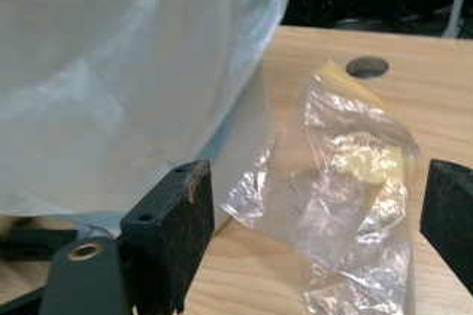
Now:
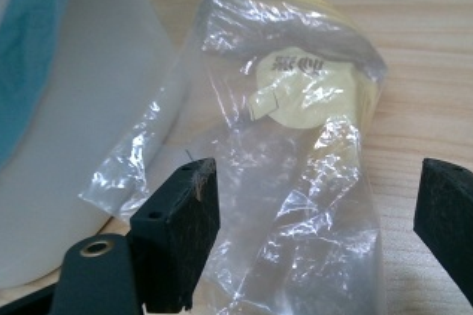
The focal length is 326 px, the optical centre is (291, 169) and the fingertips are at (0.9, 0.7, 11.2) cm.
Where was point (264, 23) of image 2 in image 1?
[344, 111]
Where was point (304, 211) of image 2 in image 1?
[373, 228]
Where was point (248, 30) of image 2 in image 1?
[334, 115]
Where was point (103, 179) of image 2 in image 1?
[236, 196]
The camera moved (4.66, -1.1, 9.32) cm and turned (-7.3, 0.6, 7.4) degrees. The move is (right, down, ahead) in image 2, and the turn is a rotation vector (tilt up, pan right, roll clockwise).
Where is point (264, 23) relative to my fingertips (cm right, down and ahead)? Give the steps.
Same point in image 1: (344, 111)
Lens distortion: small
Corrected for the turn = (344, 111) rotated by (7.3, -0.6, -7.4) degrees = (331, 61)
Parallax in x = 331 - 264 = 67 px
Pixels from centre = 331 - 291 = 40 px
Depth = (focal length * move right - pixels from centre * move ahead) / parallax = (326 * 4.66 - 40 * 9.32) / 67 = (1519.16 - 372.8) / 67 = 1146.36 / 67 = 17.1 cm
Right of the camera = (x - centre x) * depth / focal length = (264 - 291) * 17.1 / 326 = -1.4 cm
Down from the camera = (y - centre y) * depth / focal length = (23 - 169) * 17.1 / 326 = -7.7 cm
From the fingertips = (right, down, depth) - fingertips = (-1.4, -7.7, 17.1) - (0.9, 0.7, 11.2) = (-2.3, -8.4, 5.9) cm
Between the fingers? no
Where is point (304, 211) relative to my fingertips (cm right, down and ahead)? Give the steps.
Same point in image 1: (373, 228)
Lens distortion: small
Corrected for the turn = (373, 228) rotated by (7.3, -0.6, -7.4) degrees = (373, 175)
Parallax in x = 373 - 304 = 69 px
Pixels from centre = 373 - 291 = 82 px
Depth = (focal length * move right - pixels from centre * move ahead) / parallax = (326 * 4.66 - 82 * 9.32) / 69 = (1519.16 - 764.24) / 69 = 754.92 / 69 = 10.9 cm
Right of the camera = (x - centre x) * depth / focal length = (304 - 291) * 10.9 / 326 = 0.4 cm
Down from the camera = (y - centre y) * depth / focal length = (211 - 169) * 10.9 / 326 = 1.4 cm
From the fingertips = (right, down, depth) - fingertips = (0.4, 1.4, 10.9) - (0.9, 0.7, 11.2) = (-0.5, 0.7, -0.3) cm
Between the fingers? yes
